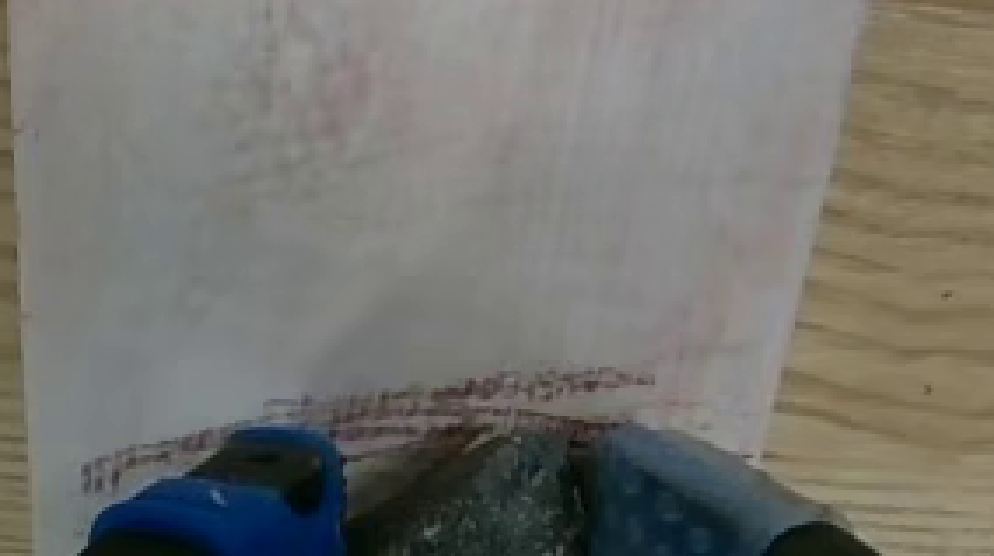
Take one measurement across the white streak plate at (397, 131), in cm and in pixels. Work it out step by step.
Actual size ≈ 6.1 cm
Opposite edges: (12, 89), (848, 89)
Size in pixels = 848 - 12 = 836 px
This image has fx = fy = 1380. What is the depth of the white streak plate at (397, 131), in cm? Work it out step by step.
Distance from the camera = focal length * actual size / size in pixels = 1380 * 6.1 / 836 = 10.1 cm
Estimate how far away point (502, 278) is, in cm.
10.6
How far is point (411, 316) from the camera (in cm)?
10.7
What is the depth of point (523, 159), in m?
0.101
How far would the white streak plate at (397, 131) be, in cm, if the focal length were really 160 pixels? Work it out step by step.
Distance from the camera = focal length * actual size / size in pixels = 160 * 6.1 / 836 = 1.2 cm
